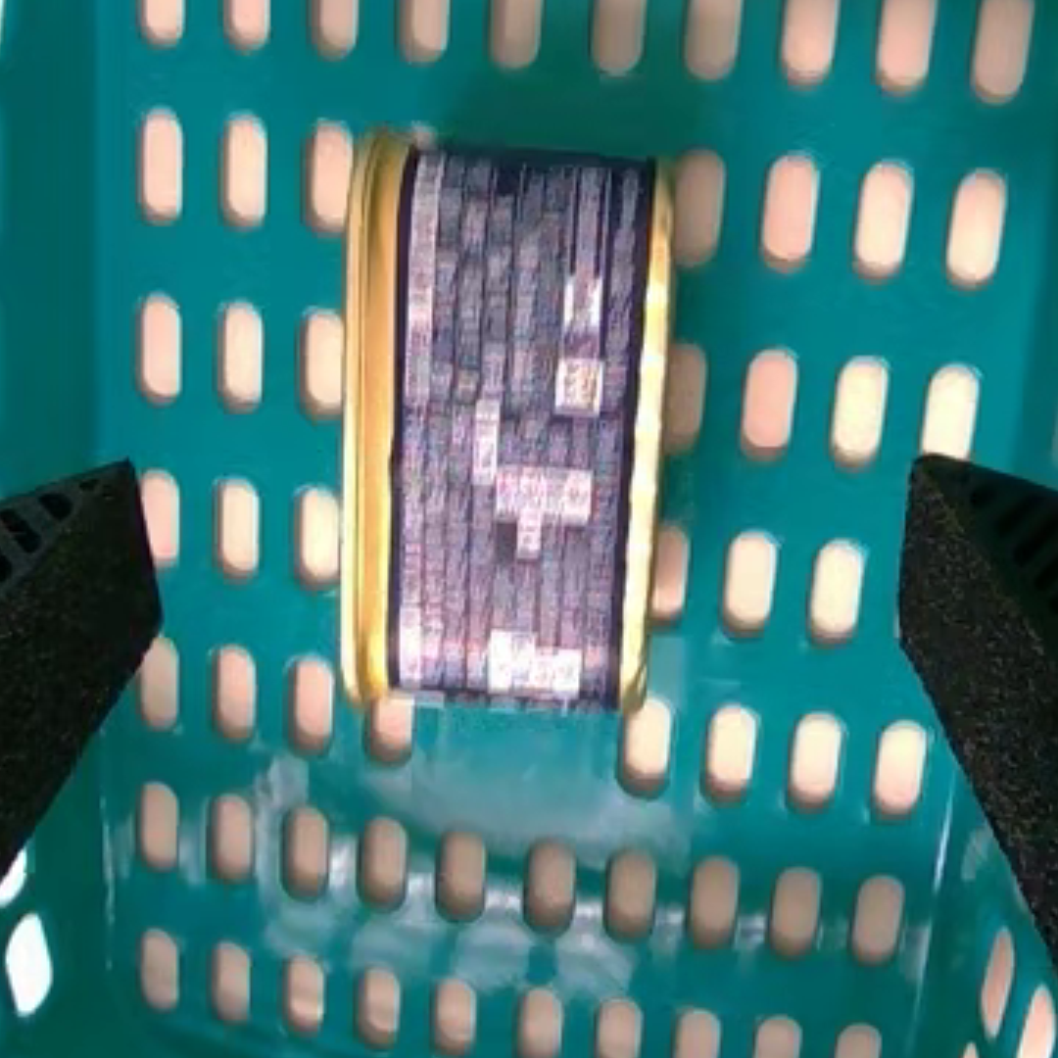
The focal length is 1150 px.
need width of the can 5.1cm or so.
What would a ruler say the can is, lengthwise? I'd say 9.1cm.
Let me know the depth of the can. Close to 18.5cm.
